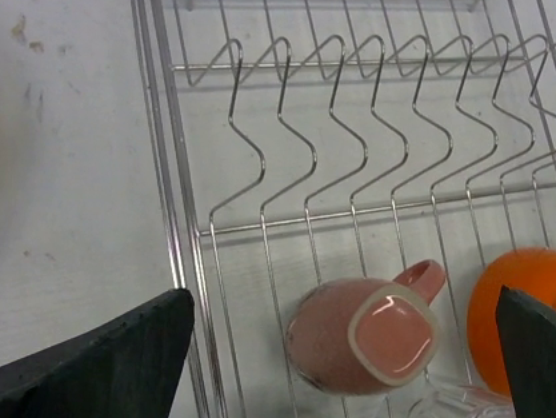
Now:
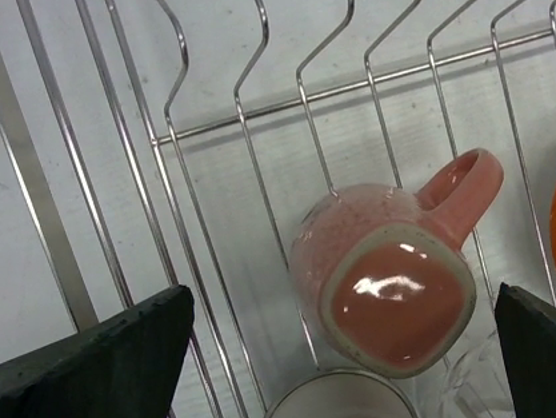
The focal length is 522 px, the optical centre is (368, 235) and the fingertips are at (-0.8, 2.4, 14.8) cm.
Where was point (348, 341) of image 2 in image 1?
[367, 356]
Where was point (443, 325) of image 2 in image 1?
[421, 351]
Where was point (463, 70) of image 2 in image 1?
[408, 215]
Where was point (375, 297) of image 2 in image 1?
[383, 327]
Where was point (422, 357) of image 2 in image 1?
[408, 372]
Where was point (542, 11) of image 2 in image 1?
[460, 184]
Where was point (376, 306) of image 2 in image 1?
[384, 334]
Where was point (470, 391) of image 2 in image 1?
out of view
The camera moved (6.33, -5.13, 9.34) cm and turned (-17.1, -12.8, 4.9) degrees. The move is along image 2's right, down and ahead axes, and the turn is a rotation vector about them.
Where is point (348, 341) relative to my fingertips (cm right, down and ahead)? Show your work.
Match in image 1: (367, 356)
Lens distortion: small
Corrected for the turn = (367, 356) rotated by (17.1, 12.8, -4.9) degrees = (489, 193)
Shift in y = 193 - 341 = -148 px
Pixels from centre = 193 - 235 = -42 px
Depth = (focal length * move down - pixels from centre * move ahead) / shift = (522 * (-5.13) - (-42) * 9.34) / (-148) = (-2677.86 - (-392.28)) / (-148) = -2285.58 / (-148) = 15.4 cm
Right of the camera = (x - centre x) * depth / focal length = (348 - 368) * 15.4 / 522 = -0.6 cm
Down from the camera = (y - centre y) * depth / focal length = (341 - 235) * 15.4 / 522 = 3.1 cm
Offset = (right, down, depth) - fingertips = (-0.6, 3.1, 15.4) - (-0.8, 2.4, 14.8) = (0.2, 0.7, 0.6) cm
Between the fingers? yes
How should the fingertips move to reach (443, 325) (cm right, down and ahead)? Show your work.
Match in image 1: (421, 351)
Lens distortion: small
Corrected for the turn = (421, 351) rotated by (17.1, 12.8, -4.9) degrees = (545, 184)
Shift in y = 184 - 325 = -141 px
Pixels from centre = 184 - 235 = -51 px
Depth = (focal length * move down - pixels from centre * move ahead) / shift = (522 * (-5.13) - (-51) * 9.34) / (-141) = (-2677.86 - (-476.34)) / (-141) = -2201.52 / (-141) = 15.6 cm
Right of the camera = (x - centre x) * depth / focal length = (443 - 368) * 15.6 / 522 = 2.2 cm
Down from the camera = (y - centre y) * depth / focal length = (325 - 235) * 15.6 / 522 = 2.7 cm
Offset = (right, down, depth) - fingertips = (2.2, 2.7, 15.6) - (-0.8, 2.4, 14.8) = (3.0, 0.3, 0.8) cm
Between the fingers? maybe
